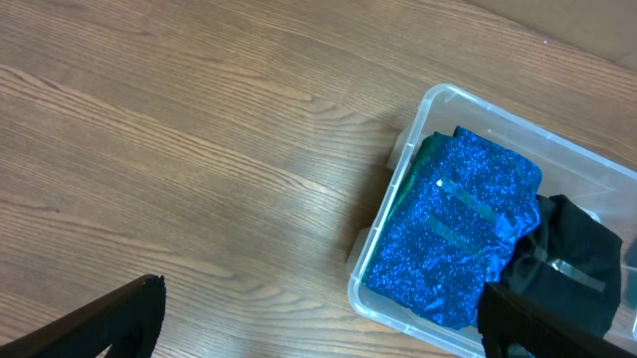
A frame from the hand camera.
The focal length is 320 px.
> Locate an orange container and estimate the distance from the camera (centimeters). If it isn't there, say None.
None
> Say the depth of pixel (323, 215).
About 47.8 centimetres.
> Can you tell how far pixel (64, 311) is from the camera?
About 43.2 centimetres.
> Where in the image can you see the container? If it isn't there, say None.
(364, 267)
